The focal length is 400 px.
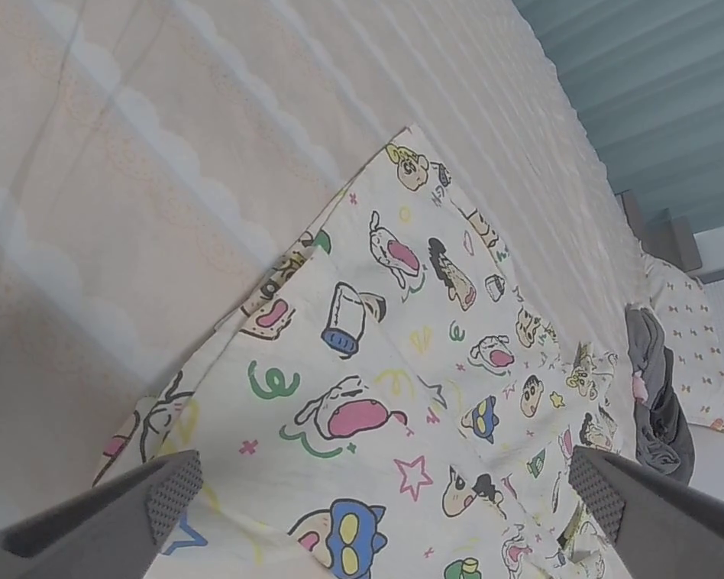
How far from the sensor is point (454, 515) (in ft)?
0.731

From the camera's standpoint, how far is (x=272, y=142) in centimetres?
21.5

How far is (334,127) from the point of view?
0.256 meters

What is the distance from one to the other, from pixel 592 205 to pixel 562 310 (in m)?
0.499

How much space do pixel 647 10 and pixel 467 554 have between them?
1.604m

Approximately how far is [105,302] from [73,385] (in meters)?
0.033

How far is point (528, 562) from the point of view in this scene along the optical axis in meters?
0.291

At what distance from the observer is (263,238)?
19.7 cm

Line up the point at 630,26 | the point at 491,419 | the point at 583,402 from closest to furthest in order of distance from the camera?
the point at 491,419, the point at 583,402, the point at 630,26

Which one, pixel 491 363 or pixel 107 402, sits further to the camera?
pixel 491 363

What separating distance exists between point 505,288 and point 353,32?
0.888 ft

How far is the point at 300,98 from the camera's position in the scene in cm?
23.9

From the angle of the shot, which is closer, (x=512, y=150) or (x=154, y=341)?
(x=154, y=341)

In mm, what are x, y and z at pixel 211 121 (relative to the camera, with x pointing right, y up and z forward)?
(-79, 86, 189)

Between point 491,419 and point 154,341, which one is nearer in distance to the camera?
point 154,341

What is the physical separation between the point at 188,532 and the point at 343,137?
0.790 ft

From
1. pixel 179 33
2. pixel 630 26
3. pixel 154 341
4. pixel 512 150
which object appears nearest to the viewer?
pixel 154 341

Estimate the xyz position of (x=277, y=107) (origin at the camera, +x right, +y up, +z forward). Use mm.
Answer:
(-52, 110, 224)

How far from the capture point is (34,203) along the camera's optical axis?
0.123m

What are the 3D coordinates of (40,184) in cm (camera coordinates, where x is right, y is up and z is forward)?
(-12.4, 3.8, 12.5)

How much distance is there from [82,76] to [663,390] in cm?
113.4

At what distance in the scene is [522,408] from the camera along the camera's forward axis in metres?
0.342

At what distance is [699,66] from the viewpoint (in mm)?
1016
